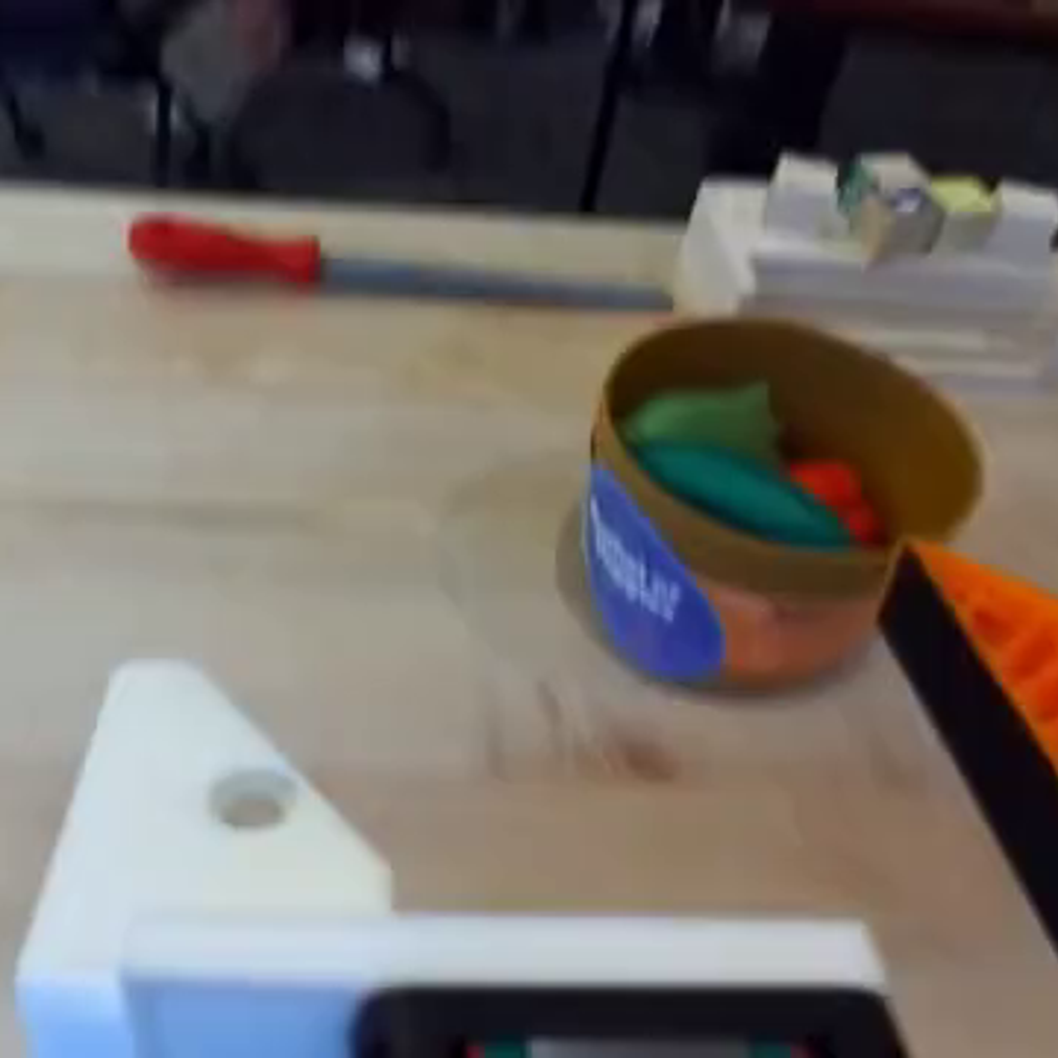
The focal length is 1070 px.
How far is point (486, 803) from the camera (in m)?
0.389
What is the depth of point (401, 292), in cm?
60.3
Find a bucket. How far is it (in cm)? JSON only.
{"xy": [733, 612], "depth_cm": 37.7}
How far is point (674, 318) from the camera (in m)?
0.604
